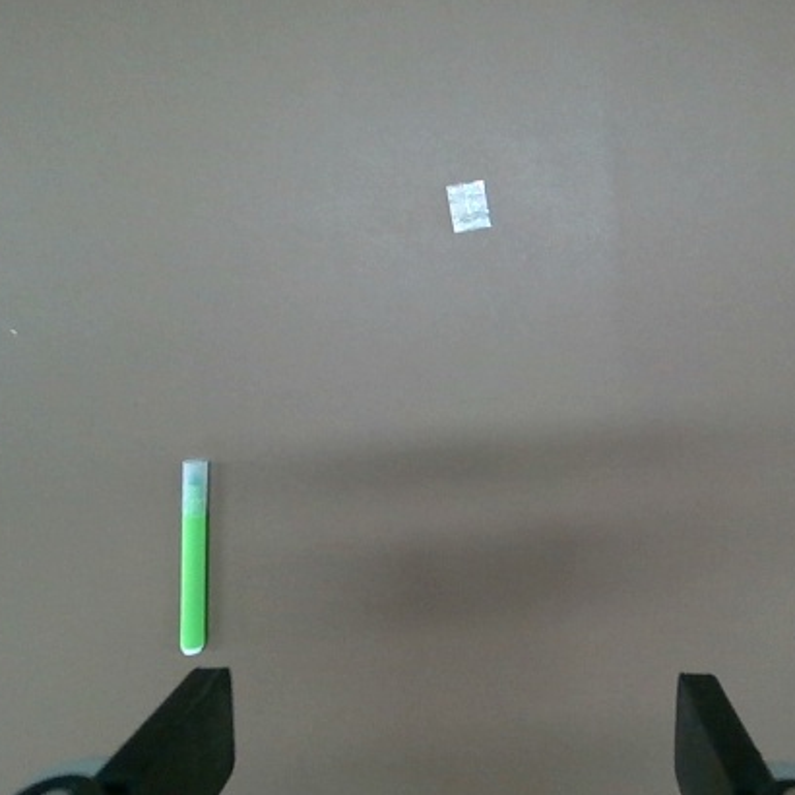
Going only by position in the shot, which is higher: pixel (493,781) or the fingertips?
The fingertips.
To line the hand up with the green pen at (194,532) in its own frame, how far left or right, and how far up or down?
19.6 cm to the left; 5.2 cm down.
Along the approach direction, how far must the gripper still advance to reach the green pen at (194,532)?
32.9 cm.
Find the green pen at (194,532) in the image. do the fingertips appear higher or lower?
Lower.
